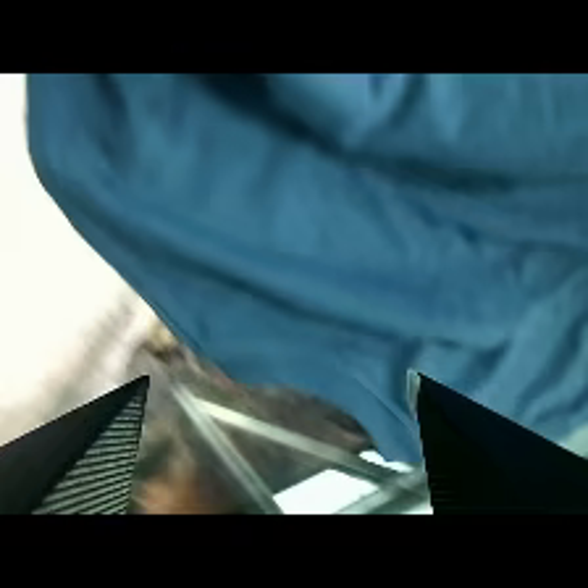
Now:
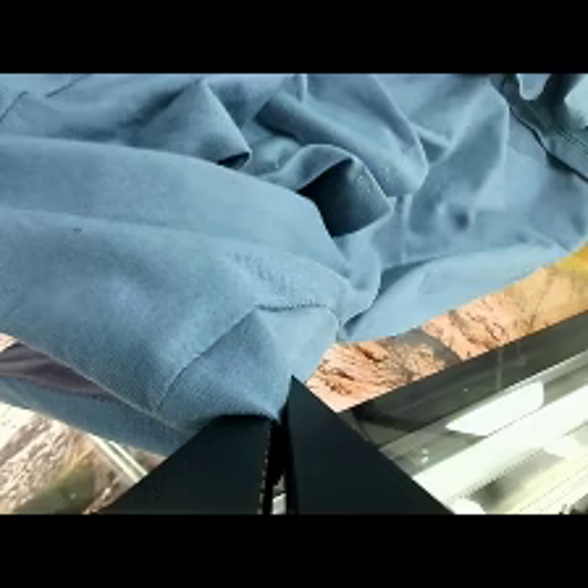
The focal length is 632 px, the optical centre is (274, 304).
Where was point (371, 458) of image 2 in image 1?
on the gripper
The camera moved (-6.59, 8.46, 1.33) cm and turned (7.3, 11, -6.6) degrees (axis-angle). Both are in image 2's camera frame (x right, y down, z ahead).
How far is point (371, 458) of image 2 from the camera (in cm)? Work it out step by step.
Same point in image 1: it moves with the camera, so can't triangulate
Estimated depth ≈ 12.3 cm
